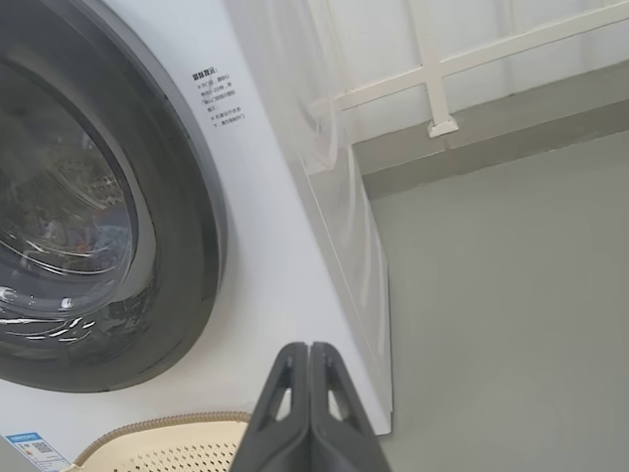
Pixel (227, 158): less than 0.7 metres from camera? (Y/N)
Y

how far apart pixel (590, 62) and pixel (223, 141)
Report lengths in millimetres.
approx 1298 millimetres

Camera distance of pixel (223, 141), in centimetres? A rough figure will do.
Roughly 45 centimetres.

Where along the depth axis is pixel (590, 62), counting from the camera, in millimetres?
The depth is 1391 millimetres.

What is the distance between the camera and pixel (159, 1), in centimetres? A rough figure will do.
I'd estimate 40 centimetres.

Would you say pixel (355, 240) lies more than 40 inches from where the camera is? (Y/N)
N

